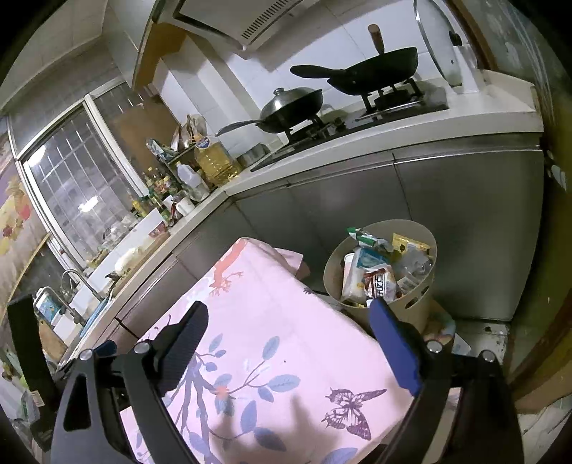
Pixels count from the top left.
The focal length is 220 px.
Am I right that the point at [384, 180] is closer to the camera than the point at [380, 373], or not? (yes/no) no
Am I right that the point at [152, 110] is closer to the camera than the point at [287, 114], or not? (yes/no) no
Am I right that the point at [277, 238] is closer to the camera than the point at [341, 301], or not? (yes/no) no
I'd like the distance from the camera to the point at [292, 199]. (Unit: mm) Roughly is fine. Digits only. 739
